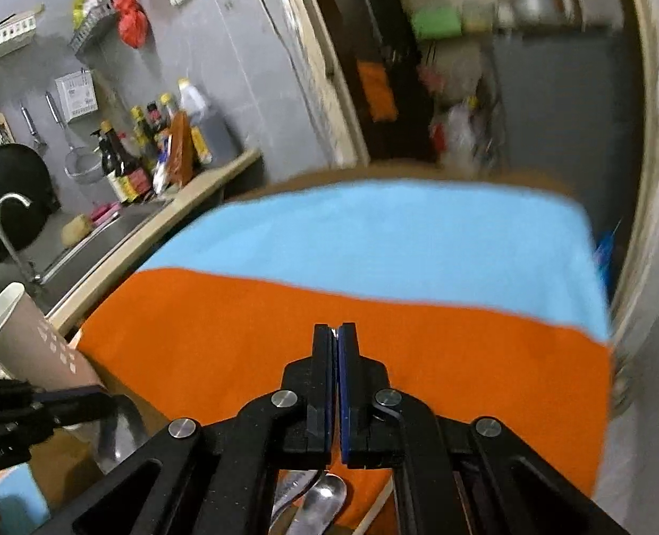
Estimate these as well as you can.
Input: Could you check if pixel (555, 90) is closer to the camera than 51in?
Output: Yes
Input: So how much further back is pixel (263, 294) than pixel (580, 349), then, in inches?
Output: 4.8in
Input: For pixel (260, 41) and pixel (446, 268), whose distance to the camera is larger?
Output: Pixel (260, 41)
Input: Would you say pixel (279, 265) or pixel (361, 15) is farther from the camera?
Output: Pixel (361, 15)
